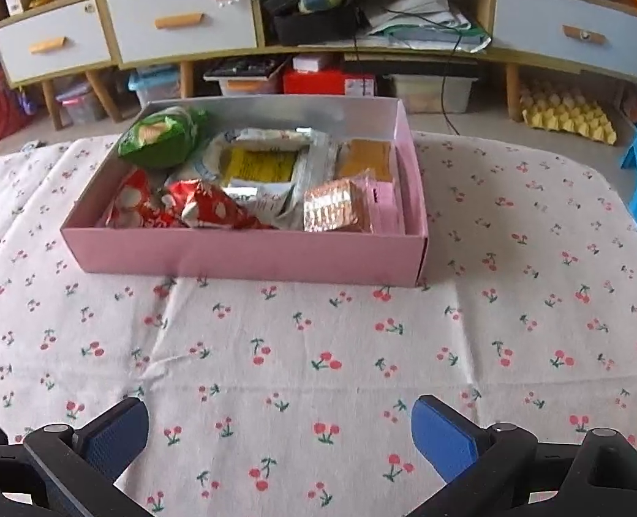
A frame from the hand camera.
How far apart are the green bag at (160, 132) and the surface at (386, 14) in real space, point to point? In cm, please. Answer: 82.6 cm
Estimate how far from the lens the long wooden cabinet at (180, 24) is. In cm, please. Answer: 95.0 cm
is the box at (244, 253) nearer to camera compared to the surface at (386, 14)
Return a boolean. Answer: true
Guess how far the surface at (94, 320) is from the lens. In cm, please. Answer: 28.4 cm
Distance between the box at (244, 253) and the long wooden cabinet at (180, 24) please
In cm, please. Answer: 90.4 cm
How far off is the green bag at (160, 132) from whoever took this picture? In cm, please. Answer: 33.2 cm
